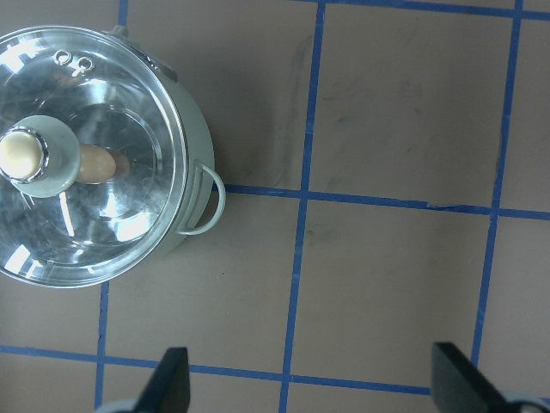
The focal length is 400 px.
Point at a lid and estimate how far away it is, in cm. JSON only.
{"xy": [94, 163], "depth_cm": 41.4}
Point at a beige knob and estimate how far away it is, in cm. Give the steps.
Position in the image: (21, 154)
Endpoints: (21, 131), (21, 179)
Size in pixels = 179 - 131 = 48 px
Physical size: about 3.7 cm
Distance = focal length * physical size / size in pixels = 400 * 3.7 / 48 = 30.8 cm
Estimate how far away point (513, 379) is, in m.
0.50
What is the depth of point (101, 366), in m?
0.52
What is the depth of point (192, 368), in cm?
51.5
